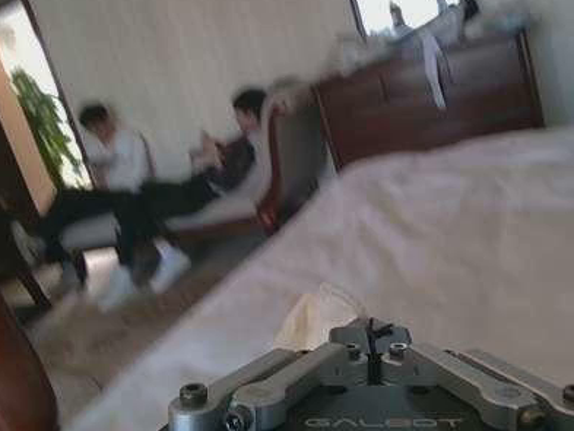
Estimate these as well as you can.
Query: Estimate depth: the spot at <449, 65>.
Result: 2.83 metres.
Query: What is the distance between the camera and the spot at <174, 38>?
Result: 3.92 metres.
Query: hey which is further back, the spot at <497, 294> or the spot at <523, 231>
Result: The spot at <523, 231>.
Query: Depth to the spot at <472, 46>, please.
Result: 2.76 metres.
Query: Compute the norm of the vector from the spot at <143, 231> to the spot at <497, 294>.
Result: 2.87 metres.
Query: Need the camera-distance difference: the spot at <143, 231> minus the spot at <384, 256>.
Result: 2.43 metres.
